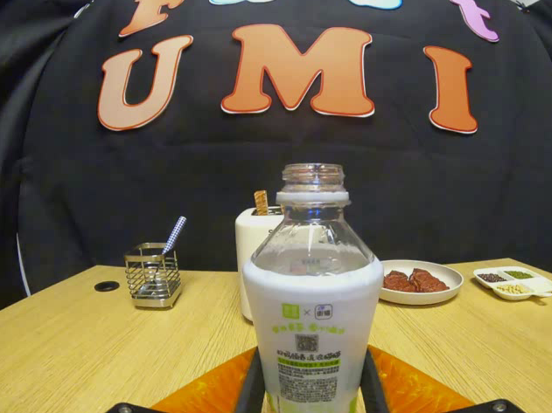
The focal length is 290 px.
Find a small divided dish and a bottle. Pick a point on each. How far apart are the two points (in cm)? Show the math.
Small divided dish: at (516, 284), depth ≈ 42.4 cm
Bottle: at (312, 326), depth ≈ 9.9 cm
Difference in the image plane ≈ 37.9 cm
Depth difference = 42.4 − 9.9 = 32.5 cm
Total distance = √(difference in the image plane² + depth difference²) = √(37.9² + 32.5²) = 49.9 cm
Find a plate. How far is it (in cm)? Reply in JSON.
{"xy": [420, 282], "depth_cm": 45.4}
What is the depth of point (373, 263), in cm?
10.9
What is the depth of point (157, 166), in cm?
54.8
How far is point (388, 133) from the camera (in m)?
0.579
